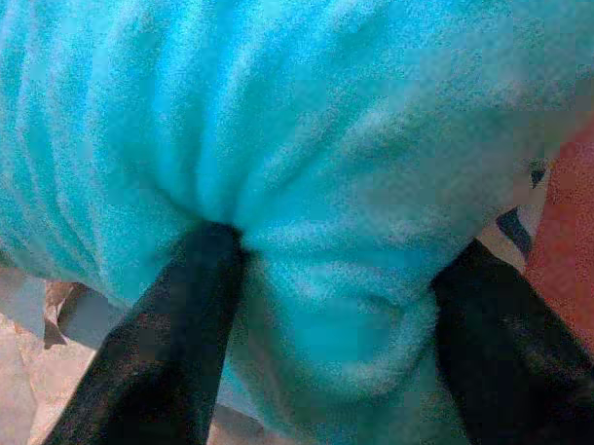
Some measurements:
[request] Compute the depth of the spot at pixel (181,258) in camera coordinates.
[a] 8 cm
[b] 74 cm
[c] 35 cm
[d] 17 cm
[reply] a
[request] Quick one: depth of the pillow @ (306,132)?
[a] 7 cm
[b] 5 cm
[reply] a
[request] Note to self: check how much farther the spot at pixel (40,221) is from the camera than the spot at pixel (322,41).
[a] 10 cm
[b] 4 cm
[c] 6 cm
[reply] c
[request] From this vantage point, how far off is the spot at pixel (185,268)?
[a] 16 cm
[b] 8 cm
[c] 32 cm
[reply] b
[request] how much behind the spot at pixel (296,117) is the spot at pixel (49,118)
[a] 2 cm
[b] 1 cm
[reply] a
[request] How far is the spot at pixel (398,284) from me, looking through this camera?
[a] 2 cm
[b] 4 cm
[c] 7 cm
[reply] c
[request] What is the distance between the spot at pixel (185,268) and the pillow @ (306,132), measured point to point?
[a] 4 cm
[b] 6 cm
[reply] a
